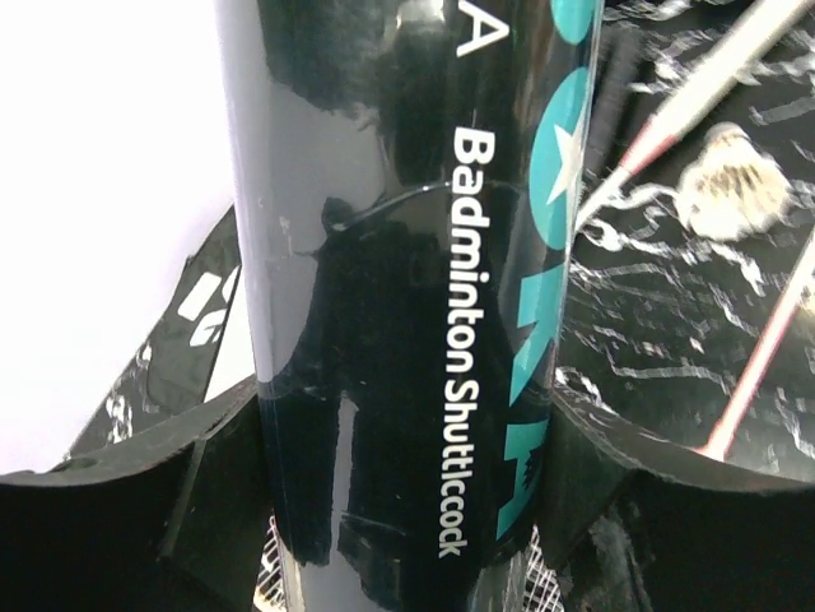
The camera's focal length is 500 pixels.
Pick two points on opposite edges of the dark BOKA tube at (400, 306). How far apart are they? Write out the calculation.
Physical span ≈ 5.6 cm
Edge pixels: (250, 306), (560, 306)
Span in pixels = 560 - 250 = 310 px
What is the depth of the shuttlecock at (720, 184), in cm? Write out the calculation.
Physical span ≈ 6.7 cm
Edge pixels: (696, 161), (766, 228)
Span in pixels = √((766 - 696)² + (228 - 161)²) = 97 px
Depth = focal length × physical span / span in pixels = 500 × 6.7 / 97 = 34.5 cm
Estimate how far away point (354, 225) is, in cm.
7.3
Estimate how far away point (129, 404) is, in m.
0.628
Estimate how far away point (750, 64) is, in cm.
40.0
